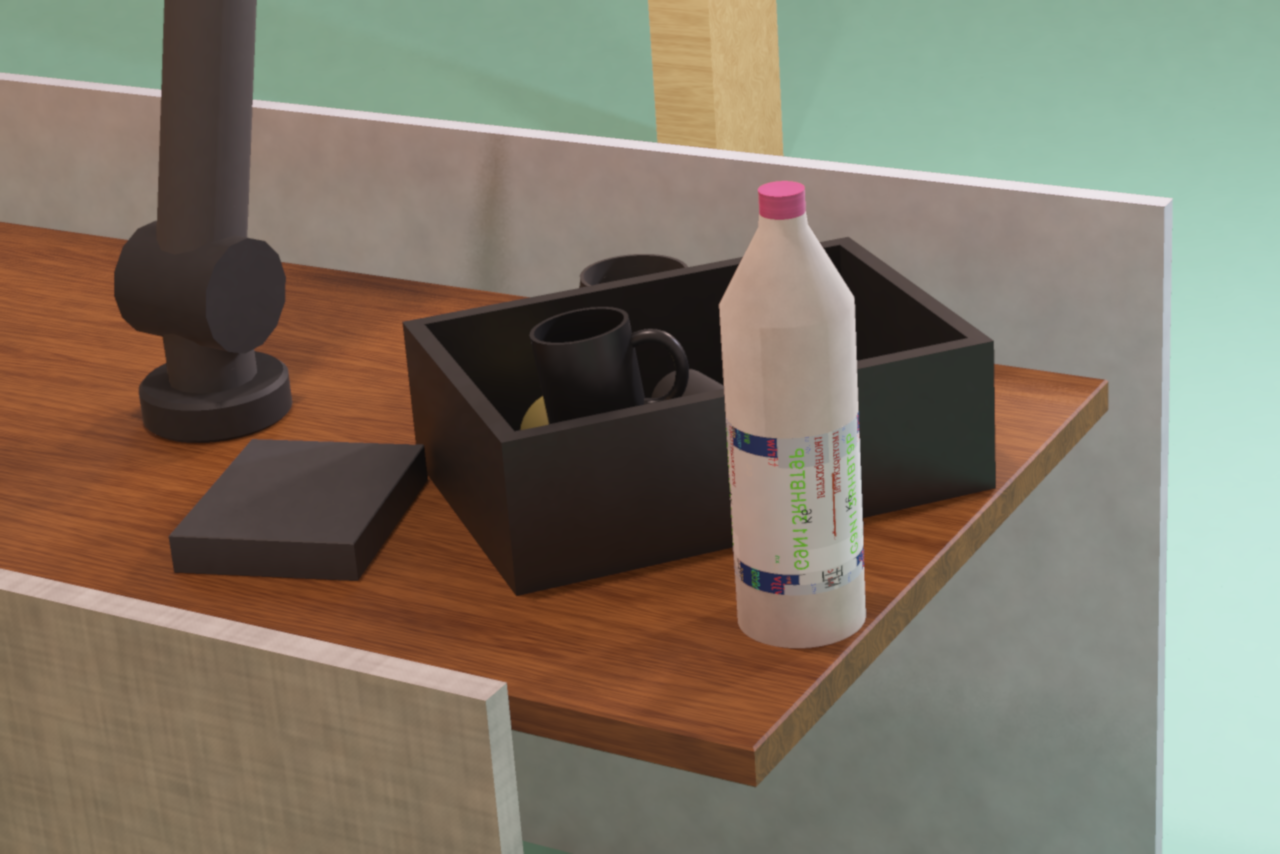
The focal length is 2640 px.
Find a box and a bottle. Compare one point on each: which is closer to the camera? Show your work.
Box: pixel (300, 510), depth ≈ 195.6 cm
Bottle: pixel (793, 433), depth ≈ 171.3 cm
Depths: 171.3 < 195.6
Closer to the camera: bottle
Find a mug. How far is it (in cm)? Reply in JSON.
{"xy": [596, 363], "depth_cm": 188.2}
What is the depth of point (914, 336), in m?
2.038
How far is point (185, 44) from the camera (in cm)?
209.3
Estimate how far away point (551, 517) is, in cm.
186.0
